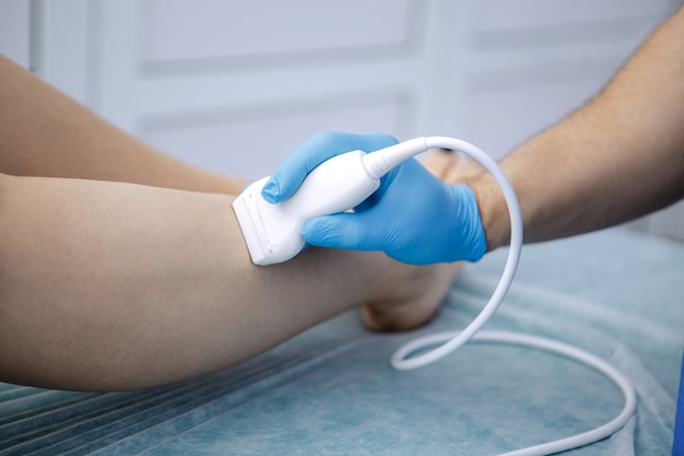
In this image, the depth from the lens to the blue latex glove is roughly 86.7 centimetres.
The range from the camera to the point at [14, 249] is 75.1 centimetres.
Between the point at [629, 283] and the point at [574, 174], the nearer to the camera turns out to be the point at [574, 174].
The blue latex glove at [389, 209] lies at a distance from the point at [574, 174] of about 16.9 centimetres.
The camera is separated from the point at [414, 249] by 89.3 centimetres.
